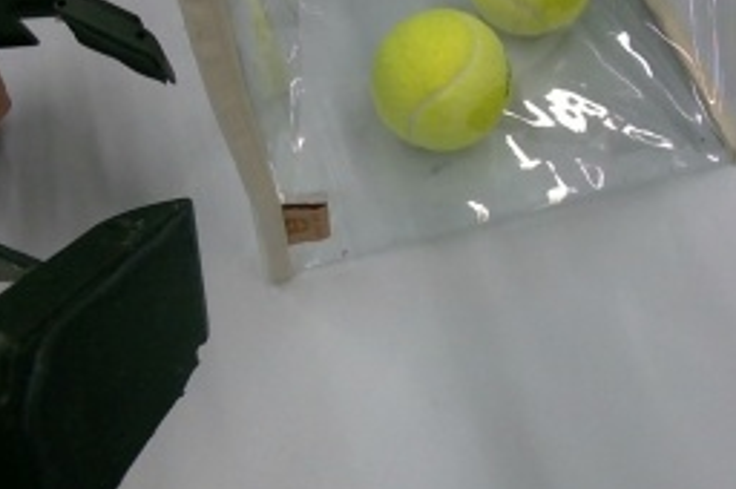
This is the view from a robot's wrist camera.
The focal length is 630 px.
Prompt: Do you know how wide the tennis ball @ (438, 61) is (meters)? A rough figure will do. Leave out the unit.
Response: 0.06

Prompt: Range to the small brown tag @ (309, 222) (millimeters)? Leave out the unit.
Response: 249

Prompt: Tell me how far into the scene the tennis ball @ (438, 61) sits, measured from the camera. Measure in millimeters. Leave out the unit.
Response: 273

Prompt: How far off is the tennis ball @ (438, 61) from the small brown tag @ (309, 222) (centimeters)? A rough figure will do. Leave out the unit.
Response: 9

